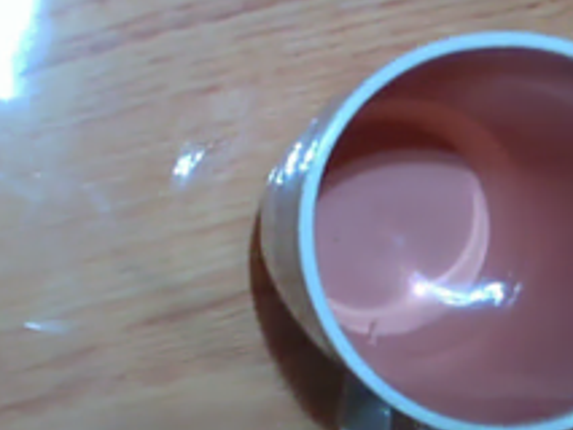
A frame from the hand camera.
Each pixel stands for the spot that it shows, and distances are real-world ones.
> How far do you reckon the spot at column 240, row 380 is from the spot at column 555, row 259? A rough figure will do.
about 91 millimetres
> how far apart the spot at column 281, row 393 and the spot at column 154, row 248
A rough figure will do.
about 54 millimetres
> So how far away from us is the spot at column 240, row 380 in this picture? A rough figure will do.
about 336 millimetres
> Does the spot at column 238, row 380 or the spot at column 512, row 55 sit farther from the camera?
the spot at column 238, row 380
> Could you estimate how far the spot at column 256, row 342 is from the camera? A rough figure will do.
about 337 millimetres
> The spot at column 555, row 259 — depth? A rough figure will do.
about 311 millimetres
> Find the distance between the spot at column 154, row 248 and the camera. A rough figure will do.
about 332 millimetres
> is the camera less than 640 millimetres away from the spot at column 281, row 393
yes
